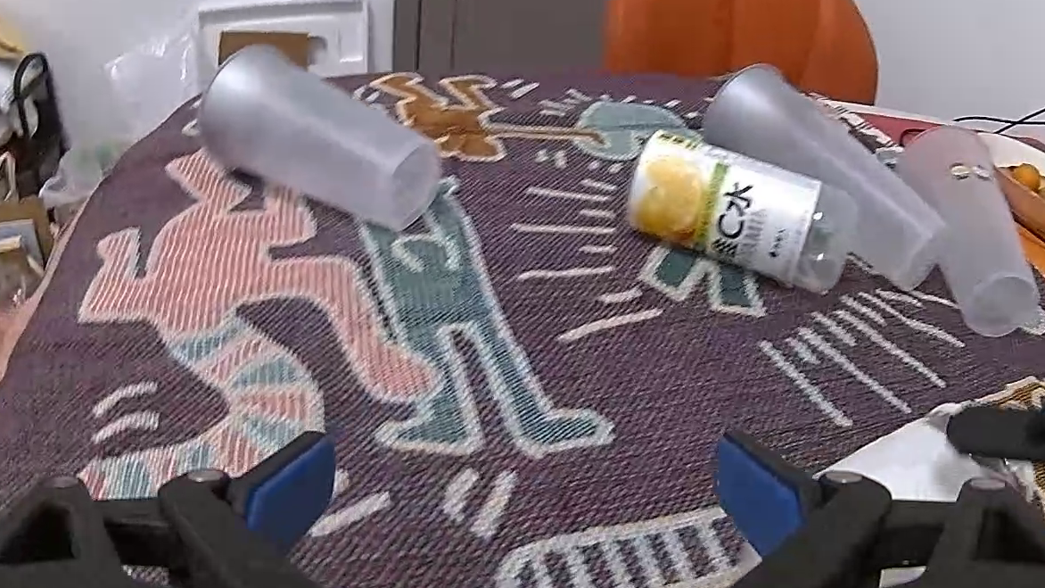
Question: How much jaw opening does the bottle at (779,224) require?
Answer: 59 mm

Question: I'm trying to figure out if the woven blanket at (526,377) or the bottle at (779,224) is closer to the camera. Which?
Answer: the woven blanket

